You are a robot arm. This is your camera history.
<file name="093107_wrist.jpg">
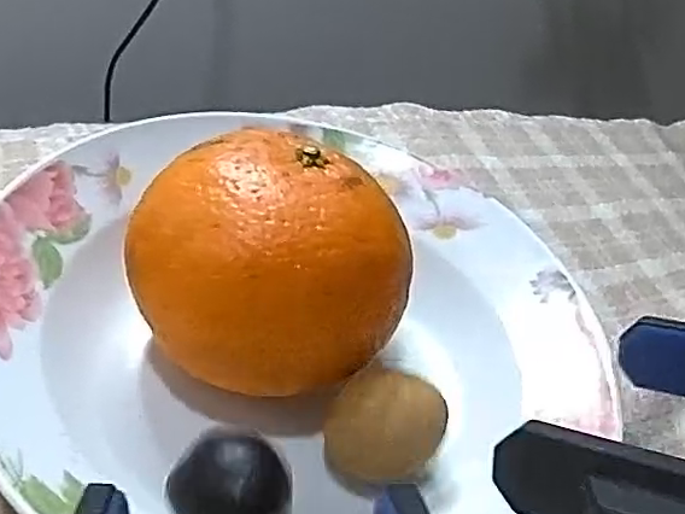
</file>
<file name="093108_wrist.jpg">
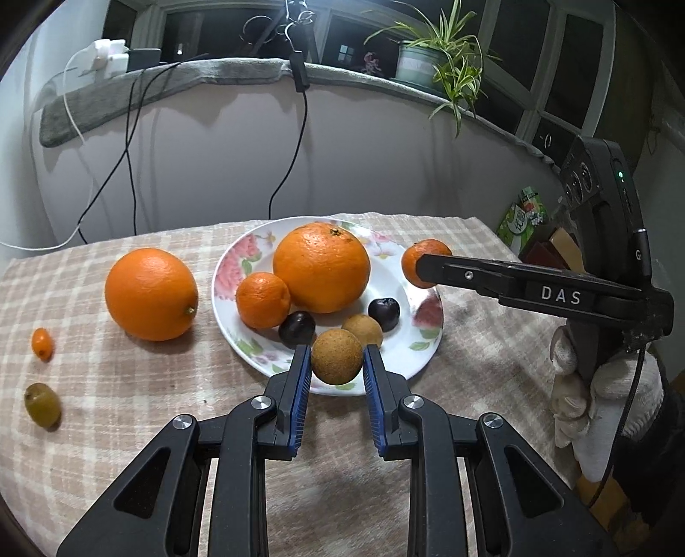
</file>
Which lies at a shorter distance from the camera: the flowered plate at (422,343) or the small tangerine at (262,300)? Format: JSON {"estimate": "small tangerine"}
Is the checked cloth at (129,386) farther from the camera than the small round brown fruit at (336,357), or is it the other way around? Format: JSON {"estimate": "checked cloth"}
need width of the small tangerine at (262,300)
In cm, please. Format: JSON {"estimate_cm": 3.5}
